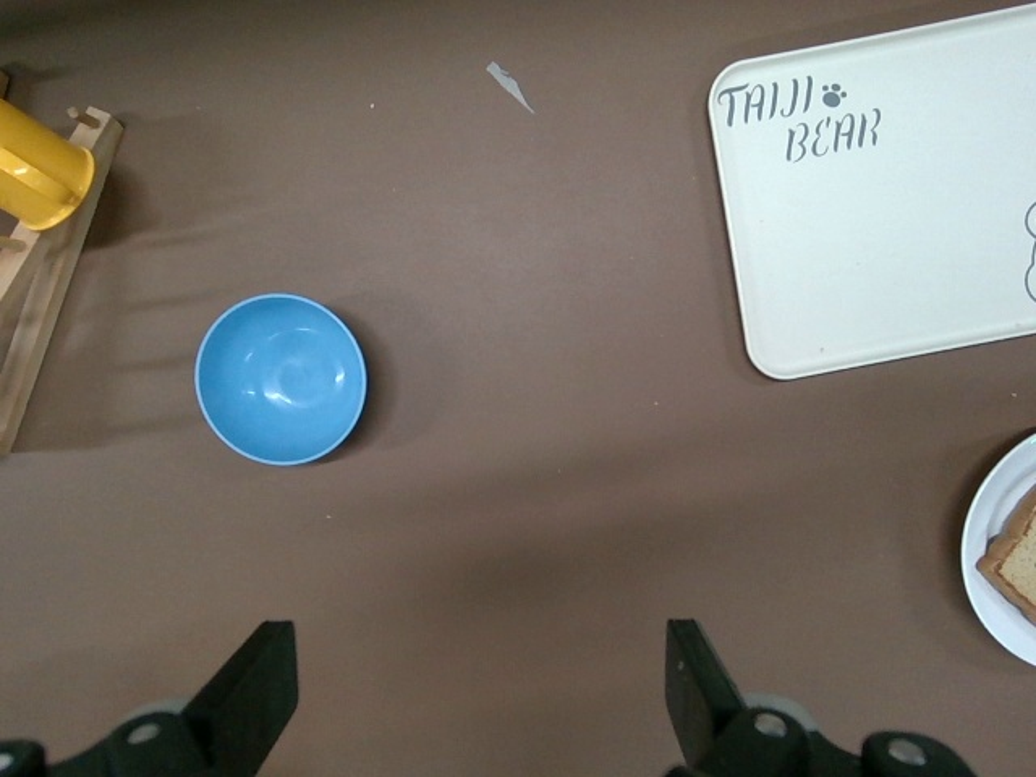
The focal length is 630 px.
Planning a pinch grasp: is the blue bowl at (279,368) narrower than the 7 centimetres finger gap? no
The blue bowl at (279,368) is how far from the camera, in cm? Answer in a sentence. It's 52.3 centimetres away.
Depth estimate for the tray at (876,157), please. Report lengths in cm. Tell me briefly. Looks like 51.8 centimetres.
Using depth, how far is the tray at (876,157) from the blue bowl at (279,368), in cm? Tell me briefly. Approximately 52.8 centimetres.
